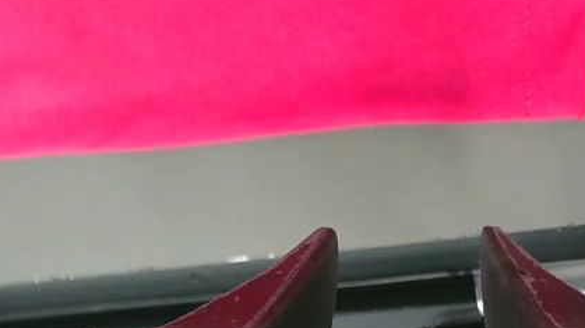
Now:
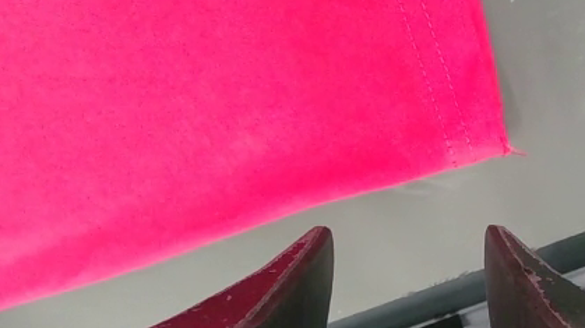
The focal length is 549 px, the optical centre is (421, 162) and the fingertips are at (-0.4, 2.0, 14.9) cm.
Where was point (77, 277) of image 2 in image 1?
[117, 140]
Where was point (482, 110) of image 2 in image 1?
[573, 68]
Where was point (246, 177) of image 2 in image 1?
[312, 80]
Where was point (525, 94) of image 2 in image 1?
out of view
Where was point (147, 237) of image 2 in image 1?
[197, 116]
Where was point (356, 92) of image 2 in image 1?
[448, 18]
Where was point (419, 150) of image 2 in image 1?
[496, 92]
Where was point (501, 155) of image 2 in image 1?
[577, 118]
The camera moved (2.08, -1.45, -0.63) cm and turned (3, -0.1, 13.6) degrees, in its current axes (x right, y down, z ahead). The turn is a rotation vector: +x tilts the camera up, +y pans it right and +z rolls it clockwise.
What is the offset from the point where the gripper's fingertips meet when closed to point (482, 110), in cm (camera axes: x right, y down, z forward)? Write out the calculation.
Same point in image 1: (573, 68)
Lens distortion: small
Without the rotation = (573, 68) rotated by (-3, 0.1, -13.6) degrees = (550, 64)
Parallax in x = 550 - 482 = 68 px
Pixels from centre = 550 - 421 = 129 px
Depth = (focal length * move right - pixels from centre * move ahead) / parallax = (549 * 2.08 - 129 * (-0.63)) / 68 = (1141.92 - (-81.27)) / 68 = 1223.19 / 68 = 18.0 cm
Right of the camera = (x - centre x) * depth / focal length = (482 - 421) * 18.0 / 549 = 2.0 cm
Down from the camera = (y - centre y) * depth / focal length = (110 - 162) * 18.0 / 549 = -1.7 cm
Offset = (right, down, depth) - fingertips = (2.0, -1.7, 18.0) - (-0.4, 2.0, 14.9) = (2.4, -3.7, 3.1) cm
Between the fingers? no
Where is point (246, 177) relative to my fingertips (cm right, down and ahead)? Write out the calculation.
Same point in image 1: (312, 80)
Lens distortion: small
Without the rotation = (312, 80) rotated by (-3, 0.1, -13.6) degrees = (301, 137)
Parallax in x = 301 - 246 = 55 px
Pixels from centre = 301 - 421 = -120 px
Depth = (focal length * move right - pixels from centre * move ahead) / parallax = (549 * 2.08 - (-120) * (-0.63)) / 55 = (1141.92 - 75.6) / 55 = 1066.32 / 55 = 19.4 cm
Right of the camera = (x - centre x) * depth / focal length = (246 - 421) * 19.4 / 549 = -6.2 cm
Down from the camera = (y - centre y) * depth / focal length = (177 - 162) * 19.4 / 549 = 0.5 cm
Offset = (right, down, depth) - fingertips = (-6.2, 0.5, 19.4) - (-0.4, 2.0, 14.9) = (-5.8, -1.5, 4.5) cm
Between the fingers? no
